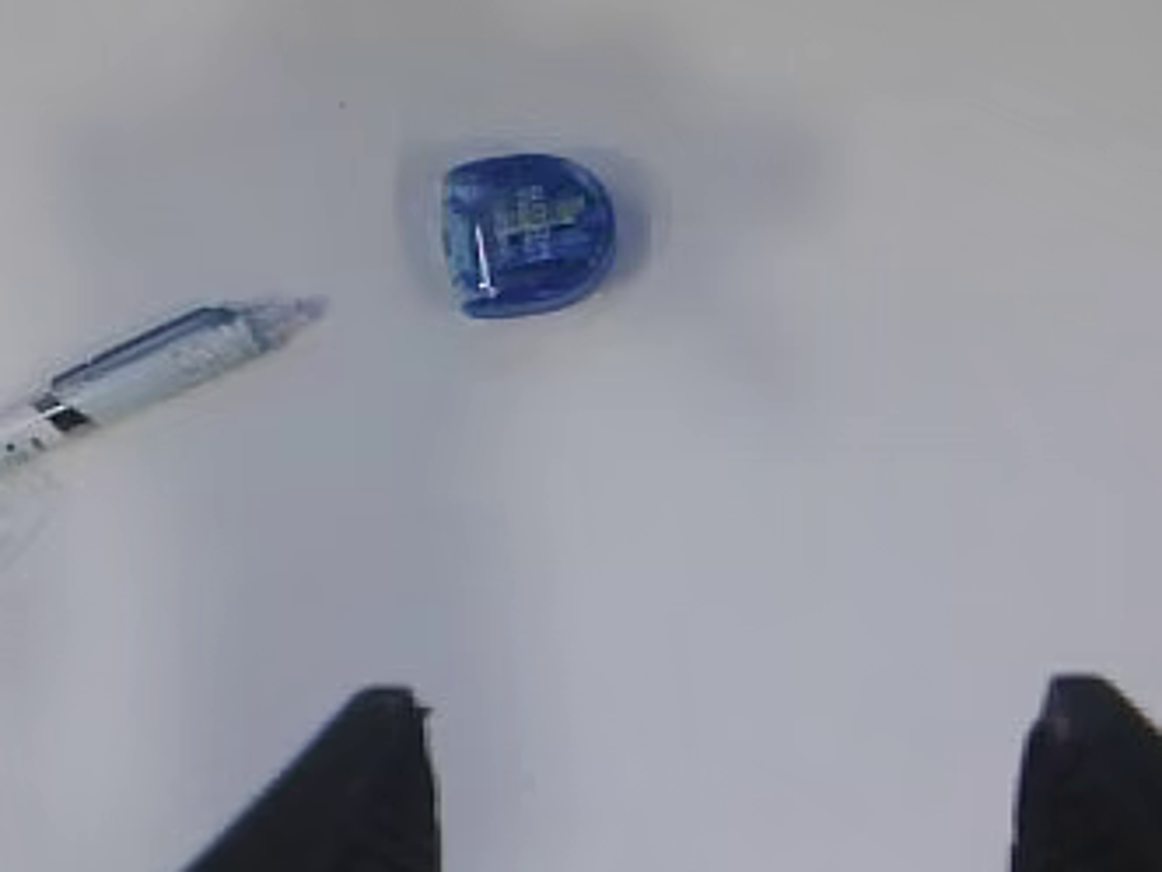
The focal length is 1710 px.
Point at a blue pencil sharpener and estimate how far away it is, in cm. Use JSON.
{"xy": [530, 229], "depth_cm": 40.0}
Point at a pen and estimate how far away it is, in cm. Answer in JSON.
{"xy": [211, 341], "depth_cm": 40.0}
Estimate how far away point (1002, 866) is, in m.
0.40
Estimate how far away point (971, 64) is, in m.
0.43
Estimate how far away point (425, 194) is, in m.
0.42
